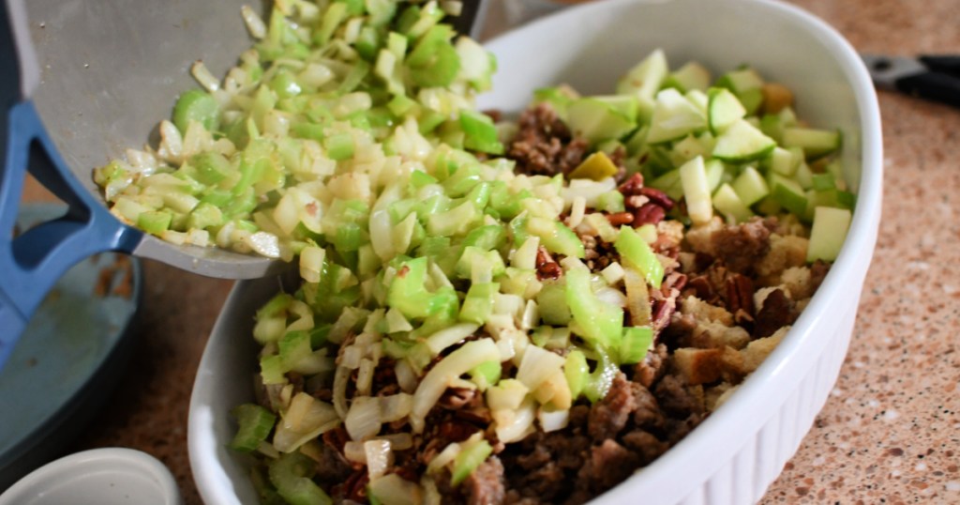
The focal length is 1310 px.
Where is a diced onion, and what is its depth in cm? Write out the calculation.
Position in the image: (446, 374)
Opposite edges: (410, 414), (490, 339)
Size in the image = √((490 − 410)² + (414 − 339)²) = 110 px
Physical size ≈ 2.8 cm
Depth = focal length × physical size / size in the image = 1310 × 2.8 / 110 = 33.3 cm
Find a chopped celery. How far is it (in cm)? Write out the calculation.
Position in the image: (592, 311)
Opposite edges: (567, 271), (614, 347)
Size in the image = √((614 − 567)² + (347 − 271)²) = 89 px
Physical size ≈ 2.4 cm
Depth = focal length × physical size / size in the image = 1310 × 2.4 / 89 = 35.3 cm
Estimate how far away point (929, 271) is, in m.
0.431
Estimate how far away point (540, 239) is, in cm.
37.2
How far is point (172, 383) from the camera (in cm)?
44.7
